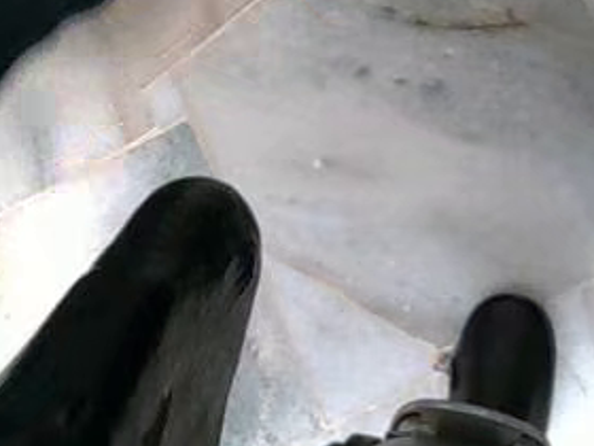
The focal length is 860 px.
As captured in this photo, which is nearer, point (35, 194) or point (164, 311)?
point (164, 311)

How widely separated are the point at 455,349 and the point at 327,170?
0.161 meters

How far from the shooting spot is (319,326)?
65.5 cm

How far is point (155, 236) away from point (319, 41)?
578mm

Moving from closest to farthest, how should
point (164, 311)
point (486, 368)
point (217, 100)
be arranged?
point (164, 311), point (486, 368), point (217, 100)

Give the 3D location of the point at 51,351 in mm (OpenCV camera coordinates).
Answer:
(-19, 10, 69)

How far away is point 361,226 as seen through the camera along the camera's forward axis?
2.103 feet

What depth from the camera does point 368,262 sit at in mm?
641

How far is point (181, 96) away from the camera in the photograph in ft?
2.223

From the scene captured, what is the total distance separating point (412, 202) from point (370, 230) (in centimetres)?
3.8

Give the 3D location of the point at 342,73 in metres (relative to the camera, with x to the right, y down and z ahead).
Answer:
(0.035, -0.114, 0.640)

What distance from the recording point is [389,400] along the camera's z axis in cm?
64.2

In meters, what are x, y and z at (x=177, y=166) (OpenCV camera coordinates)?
(-0.092, -0.045, 0.679)

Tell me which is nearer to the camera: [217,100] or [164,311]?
[164,311]

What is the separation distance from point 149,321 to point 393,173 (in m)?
0.568

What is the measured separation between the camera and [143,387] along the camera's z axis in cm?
7.0

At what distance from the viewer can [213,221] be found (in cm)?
9.2

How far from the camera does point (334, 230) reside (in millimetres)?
647

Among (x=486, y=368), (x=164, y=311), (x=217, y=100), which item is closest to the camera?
(x=164, y=311)

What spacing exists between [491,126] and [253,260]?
0.532 m

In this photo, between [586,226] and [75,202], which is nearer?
[586,226]

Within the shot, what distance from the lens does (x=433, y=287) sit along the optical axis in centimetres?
62.8
